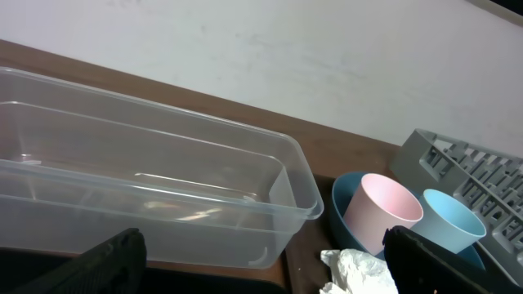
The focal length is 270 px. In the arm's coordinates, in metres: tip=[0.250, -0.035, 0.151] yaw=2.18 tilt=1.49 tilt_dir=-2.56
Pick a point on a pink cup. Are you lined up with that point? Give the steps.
Pink cup: pixel (368, 215)
Spot straight below the gripper: below the picture
Error right in the picture ≈ 0.155 m
Error up in the picture ≈ 0.147 m
Picture right, in the arm's axes = (cos(yaw), sin(yaw)) = (cos(2.18), sin(2.18)) = (-0.572, 0.820)
Picture up, in the arm's axes = (-sin(yaw), cos(yaw)) = (-0.820, -0.572)
Move = error right · picture right + error up · picture up = 0.155 · (-0.572, 0.820) + 0.147 · (-0.820, -0.572) = (-0.209, 0.043) m
Target = tip + move = (0.250, -0.035) + (-0.209, 0.043) = (0.041, 0.008) m
Length of the move = √((-0.209)² + 0.043²) = 0.213 m
Lined up (within 0.02 m)? 0.213 ≥ 0.02, so no
